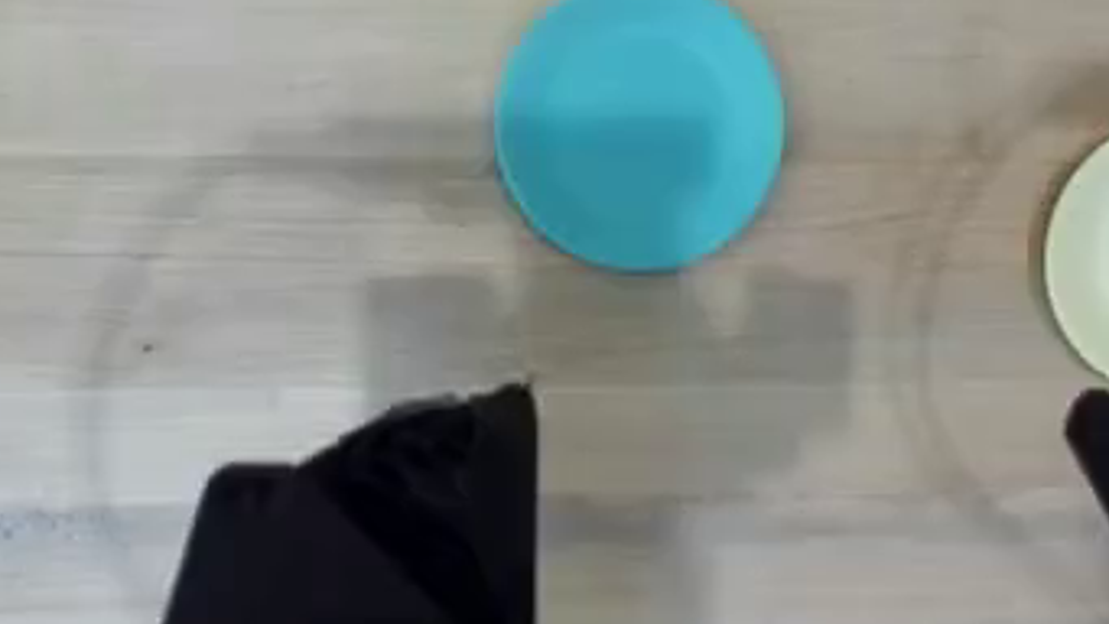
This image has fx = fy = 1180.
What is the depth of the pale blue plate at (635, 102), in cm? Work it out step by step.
Actual size ≈ 11.4 cm
Opposite edges: (495, 125), (782, 125)
Size in pixels = 782 - 495 = 287 px
Depth = focal length × actual size / size in pixels = 1180 × 11.4 / 287 = 46.9 cm
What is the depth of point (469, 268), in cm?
47.7
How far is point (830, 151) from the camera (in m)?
0.48
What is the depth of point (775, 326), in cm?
48.8
